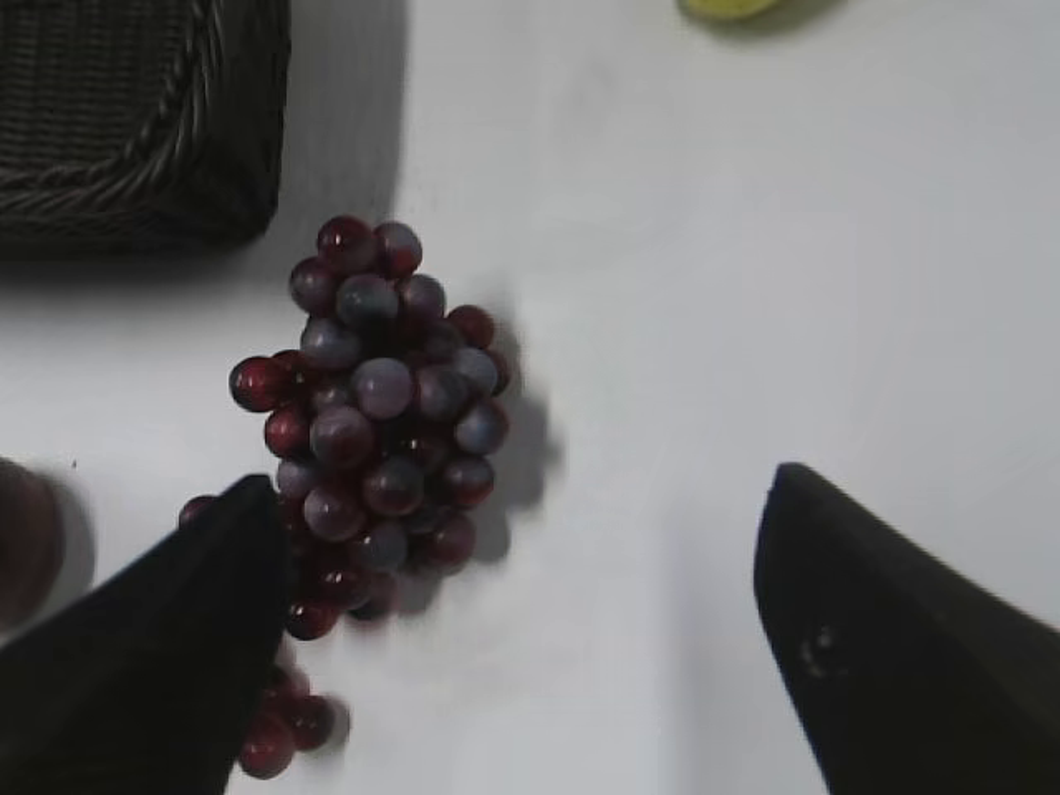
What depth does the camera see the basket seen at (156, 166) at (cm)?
roughly 25.8 cm

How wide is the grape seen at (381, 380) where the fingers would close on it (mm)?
roughly 17 mm

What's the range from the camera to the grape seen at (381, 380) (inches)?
roughly 9.5 in

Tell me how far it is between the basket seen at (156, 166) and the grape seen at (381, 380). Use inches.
roughly 4.0 in

